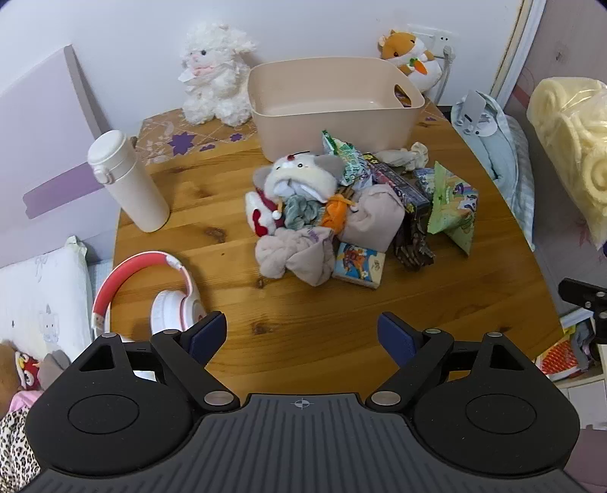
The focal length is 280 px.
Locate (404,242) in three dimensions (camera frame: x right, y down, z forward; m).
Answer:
(0.147, -0.020, 0.412)

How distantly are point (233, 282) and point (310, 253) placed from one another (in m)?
0.123

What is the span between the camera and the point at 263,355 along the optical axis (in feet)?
1.108

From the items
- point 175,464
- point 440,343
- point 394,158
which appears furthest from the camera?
point 394,158

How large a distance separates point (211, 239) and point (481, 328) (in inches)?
17.22

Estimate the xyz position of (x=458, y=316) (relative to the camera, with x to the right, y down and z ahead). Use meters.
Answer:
(0.226, 0.090, 0.372)

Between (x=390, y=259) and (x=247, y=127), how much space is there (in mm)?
396

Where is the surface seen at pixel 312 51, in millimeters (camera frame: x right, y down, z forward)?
(13, -594, 662)

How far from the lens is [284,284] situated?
38.4 centimetres

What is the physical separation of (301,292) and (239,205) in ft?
0.590

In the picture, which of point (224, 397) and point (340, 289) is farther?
point (340, 289)

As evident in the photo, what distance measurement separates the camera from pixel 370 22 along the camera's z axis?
0.603 meters

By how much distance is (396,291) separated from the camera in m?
0.388

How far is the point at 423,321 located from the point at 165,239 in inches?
16.11

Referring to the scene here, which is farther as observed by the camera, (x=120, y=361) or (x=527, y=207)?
(x=527, y=207)

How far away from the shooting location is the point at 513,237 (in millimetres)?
446

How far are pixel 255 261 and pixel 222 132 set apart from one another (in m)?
0.319

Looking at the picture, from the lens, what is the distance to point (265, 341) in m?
0.347

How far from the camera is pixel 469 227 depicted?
40.9 cm

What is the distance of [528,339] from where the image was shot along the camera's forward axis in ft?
1.148

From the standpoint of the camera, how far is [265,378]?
32.4 cm

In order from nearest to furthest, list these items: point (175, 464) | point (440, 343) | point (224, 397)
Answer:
point (175, 464)
point (224, 397)
point (440, 343)

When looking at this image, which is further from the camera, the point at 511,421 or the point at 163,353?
the point at 163,353
